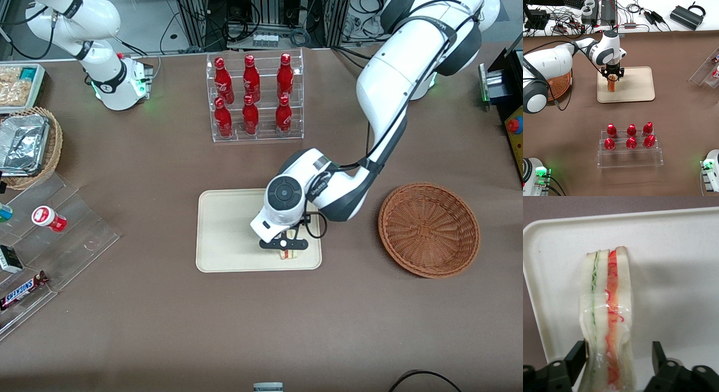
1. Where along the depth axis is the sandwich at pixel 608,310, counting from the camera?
14.0 cm
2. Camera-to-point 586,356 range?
14.9 cm
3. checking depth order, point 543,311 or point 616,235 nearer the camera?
Point 616,235
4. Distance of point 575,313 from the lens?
21.4 cm
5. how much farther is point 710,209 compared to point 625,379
3.6 cm
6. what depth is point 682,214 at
17.1 cm
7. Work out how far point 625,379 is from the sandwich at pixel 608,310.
5.9 cm
